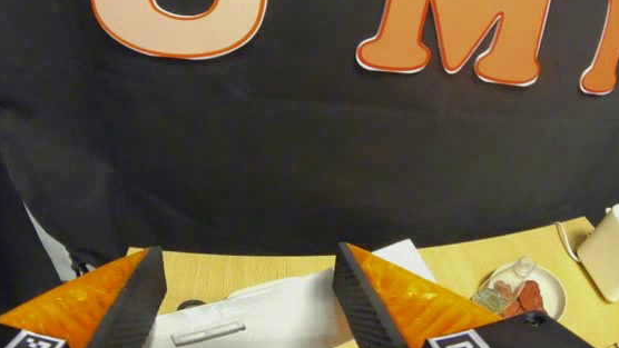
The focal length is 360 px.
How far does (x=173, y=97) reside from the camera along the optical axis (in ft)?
1.768

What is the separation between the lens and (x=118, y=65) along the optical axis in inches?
19.53

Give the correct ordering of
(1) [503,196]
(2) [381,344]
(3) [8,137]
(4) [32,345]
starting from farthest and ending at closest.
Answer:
(1) [503,196], (3) [8,137], (2) [381,344], (4) [32,345]

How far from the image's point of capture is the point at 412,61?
0.511 m

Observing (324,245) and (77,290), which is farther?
(324,245)

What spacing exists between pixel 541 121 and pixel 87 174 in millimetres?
975

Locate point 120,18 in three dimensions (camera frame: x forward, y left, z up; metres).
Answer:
(0.436, 0.285, 0.265)

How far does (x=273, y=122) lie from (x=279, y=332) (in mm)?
465

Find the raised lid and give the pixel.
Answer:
(247,331)

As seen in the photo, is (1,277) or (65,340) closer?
(65,340)

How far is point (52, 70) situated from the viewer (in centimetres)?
49.7

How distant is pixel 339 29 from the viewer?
18.59 inches

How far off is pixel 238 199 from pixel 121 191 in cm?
27.9

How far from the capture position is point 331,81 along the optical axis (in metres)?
0.530

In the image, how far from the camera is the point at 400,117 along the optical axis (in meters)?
0.583

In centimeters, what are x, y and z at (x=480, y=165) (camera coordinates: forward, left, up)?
(67.5, -35.3, 0.6)

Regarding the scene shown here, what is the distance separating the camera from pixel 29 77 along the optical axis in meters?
0.486

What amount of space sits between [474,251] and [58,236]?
101.7 centimetres
